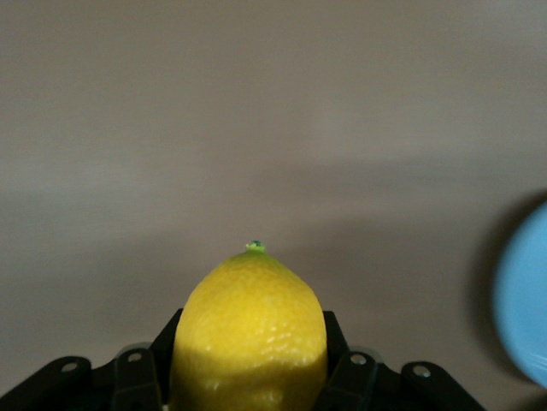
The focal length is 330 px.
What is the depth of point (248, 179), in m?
0.282
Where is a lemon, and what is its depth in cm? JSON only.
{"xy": [249, 351], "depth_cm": 10.5}
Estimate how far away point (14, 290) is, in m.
0.274
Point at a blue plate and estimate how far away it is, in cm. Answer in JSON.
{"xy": [519, 297], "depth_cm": 29.7}
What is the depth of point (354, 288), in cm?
29.8
